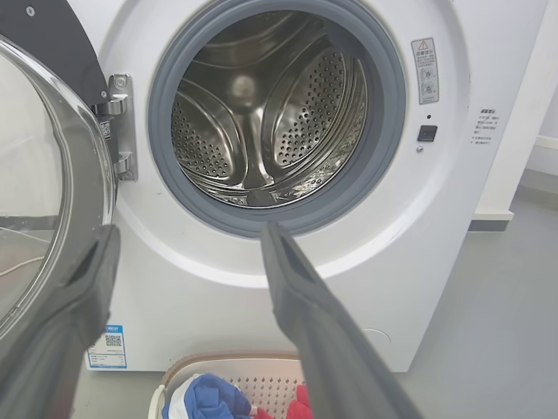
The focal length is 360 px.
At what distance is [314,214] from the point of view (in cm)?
55.8

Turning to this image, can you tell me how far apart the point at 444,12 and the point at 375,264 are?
350 millimetres

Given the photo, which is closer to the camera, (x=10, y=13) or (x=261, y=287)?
(x=10, y=13)

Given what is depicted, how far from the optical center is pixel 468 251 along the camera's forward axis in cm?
123.0

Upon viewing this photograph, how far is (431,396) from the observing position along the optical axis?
73.0cm

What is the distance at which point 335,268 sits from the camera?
59.1cm

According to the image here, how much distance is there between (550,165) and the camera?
178.6cm

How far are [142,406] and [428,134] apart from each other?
0.627m

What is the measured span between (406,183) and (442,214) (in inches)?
2.78

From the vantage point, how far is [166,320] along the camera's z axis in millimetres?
577

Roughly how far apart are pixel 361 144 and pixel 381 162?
3.8cm

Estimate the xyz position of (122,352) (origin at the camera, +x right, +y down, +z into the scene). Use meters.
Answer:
(-0.277, 0.256, 0.595)

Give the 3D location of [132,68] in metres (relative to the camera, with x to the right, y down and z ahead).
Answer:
(-0.183, -0.178, 0.420)

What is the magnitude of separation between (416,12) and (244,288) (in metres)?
0.436

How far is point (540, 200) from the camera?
1650mm

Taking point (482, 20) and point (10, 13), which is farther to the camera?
point (482, 20)

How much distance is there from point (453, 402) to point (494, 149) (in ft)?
1.570

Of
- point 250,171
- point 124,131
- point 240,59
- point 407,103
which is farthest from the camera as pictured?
point 250,171

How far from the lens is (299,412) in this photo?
55.5 cm

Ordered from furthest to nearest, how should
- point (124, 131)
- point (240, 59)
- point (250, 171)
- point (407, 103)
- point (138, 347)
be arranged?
1. point (250, 171)
2. point (240, 59)
3. point (138, 347)
4. point (407, 103)
5. point (124, 131)

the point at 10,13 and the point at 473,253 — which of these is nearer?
the point at 10,13

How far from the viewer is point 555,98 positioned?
1.643 m

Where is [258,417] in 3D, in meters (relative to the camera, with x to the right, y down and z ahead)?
(-0.033, 0.336, 0.577)
